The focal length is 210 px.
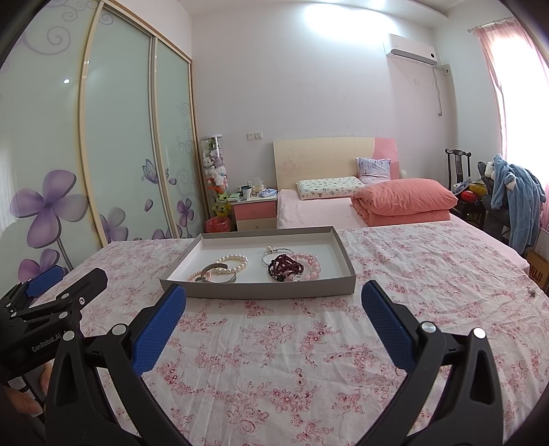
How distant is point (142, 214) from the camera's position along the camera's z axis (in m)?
1.297

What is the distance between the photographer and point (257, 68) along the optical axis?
1.963 meters

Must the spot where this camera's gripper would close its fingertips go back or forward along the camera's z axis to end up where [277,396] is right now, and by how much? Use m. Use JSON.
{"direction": "forward", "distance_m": 0.030}

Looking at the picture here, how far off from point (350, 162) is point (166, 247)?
217.5cm

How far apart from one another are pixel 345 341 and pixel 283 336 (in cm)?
7.8

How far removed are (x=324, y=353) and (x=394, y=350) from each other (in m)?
0.175

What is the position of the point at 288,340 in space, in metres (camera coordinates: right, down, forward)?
(0.018, 0.146, 0.232)

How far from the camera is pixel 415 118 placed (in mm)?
2040

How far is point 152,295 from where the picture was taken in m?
0.330

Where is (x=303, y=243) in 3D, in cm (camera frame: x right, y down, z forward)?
(6.6, 4.7, 47.6)

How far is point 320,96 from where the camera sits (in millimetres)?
2055

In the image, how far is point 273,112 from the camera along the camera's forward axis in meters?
2.145

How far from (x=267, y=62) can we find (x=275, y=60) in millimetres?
104

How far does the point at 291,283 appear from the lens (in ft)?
0.969

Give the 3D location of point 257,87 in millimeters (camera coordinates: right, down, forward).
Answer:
(-195, -1537, 2047)

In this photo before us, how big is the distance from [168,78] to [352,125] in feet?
6.720

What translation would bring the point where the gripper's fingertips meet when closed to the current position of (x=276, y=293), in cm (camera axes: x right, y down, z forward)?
(0.1, 6.9, 17.5)

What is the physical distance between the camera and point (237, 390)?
168 millimetres

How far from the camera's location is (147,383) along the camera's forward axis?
161 mm

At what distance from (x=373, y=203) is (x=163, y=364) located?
4.109 feet

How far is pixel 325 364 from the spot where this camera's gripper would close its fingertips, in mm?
146

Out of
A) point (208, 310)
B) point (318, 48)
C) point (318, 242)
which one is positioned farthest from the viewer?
point (318, 48)

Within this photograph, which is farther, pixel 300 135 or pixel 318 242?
pixel 300 135

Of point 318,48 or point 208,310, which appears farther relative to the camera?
point 318,48

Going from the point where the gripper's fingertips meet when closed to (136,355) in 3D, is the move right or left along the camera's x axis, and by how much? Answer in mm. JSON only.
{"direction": "left", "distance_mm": 51}

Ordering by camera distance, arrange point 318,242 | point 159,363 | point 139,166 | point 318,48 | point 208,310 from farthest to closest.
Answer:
point 318,48 > point 139,166 > point 318,242 > point 208,310 > point 159,363
